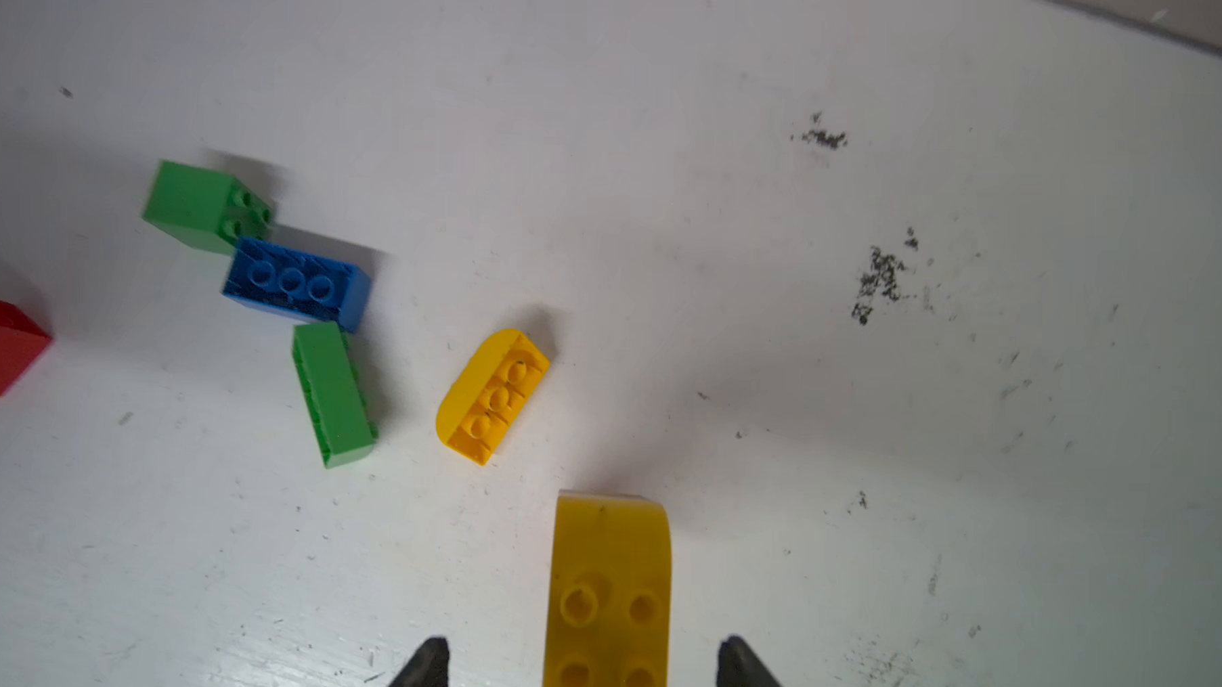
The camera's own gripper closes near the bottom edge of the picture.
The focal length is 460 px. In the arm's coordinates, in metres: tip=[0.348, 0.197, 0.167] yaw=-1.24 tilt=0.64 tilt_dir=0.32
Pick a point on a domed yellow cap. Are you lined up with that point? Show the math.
Domed yellow cap: pixel (606, 627)
Where the gripper would land if lowered straight down: (585, 637)
Error right in the picture ~ 0.006 m
Error up in the picture ~ 0.002 m
Picture right, in the arm's axes = (cos(yaw), sin(yaw)) = (cos(-1.24), sin(-1.24)) = (0.325, -0.946)
Picture up, in the arm's axes = (-sin(yaw), cos(yaw)) = (0.946, 0.325)
Move = error right * picture right + error up * picture up = 0.006 * (0.325, -0.946) + 0.002 * (0.946, 0.325) = (0.004, -0.005) m
Target = tip + move = (0.348, 0.197) + (0.004, -0.005) = (0.352, 0.192) m
Distance to move = sqrt(0.004**2 + (-0.005)**2) = 0.006 m
Lined up (within 0.02 m)? 0.006 < 0.02, so yes
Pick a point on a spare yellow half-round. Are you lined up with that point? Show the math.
Spare yellow half-round: pixel (493, 398)
Where the gripper would land if lowered straight down: (585, 637)
Error right in the picture ~ -0.047 m
Error up in the picture ~ 0.076 m
Picture right, in the arm's axes = (cos(yaw), sin(yaw)) = (cos(-1.24), sin(-1.24)) = (0.325, -0.946)
Picture up, in the arm's axes = (-sin(yaw), cos(yaw)) = (0.946, 0.325)
Move = error right * picture right + error up * picture up = -0.047 * (0.325, -0.946) + 0.076 * (0.946, 0.325) = (0.057, 0.069) m
Target = tip + move = (0.348, 0.197) + (0.057, 0.069) = (0.405, 0.266) m
Distance to move = sqrt(0.057**2 + 0.069**2) = 0.089 m
Lined up (within 0.02 m)? 0.089 >= 0.02, so no
